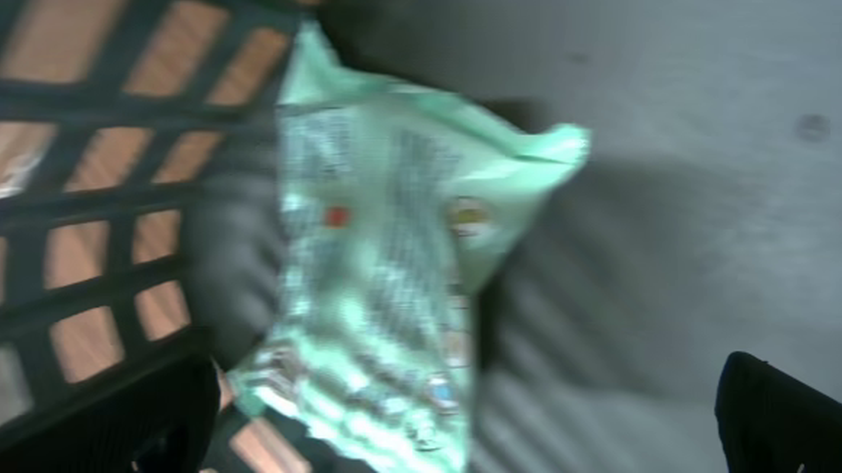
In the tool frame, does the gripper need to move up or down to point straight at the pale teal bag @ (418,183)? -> up
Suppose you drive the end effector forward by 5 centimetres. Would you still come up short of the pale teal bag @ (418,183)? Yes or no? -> no
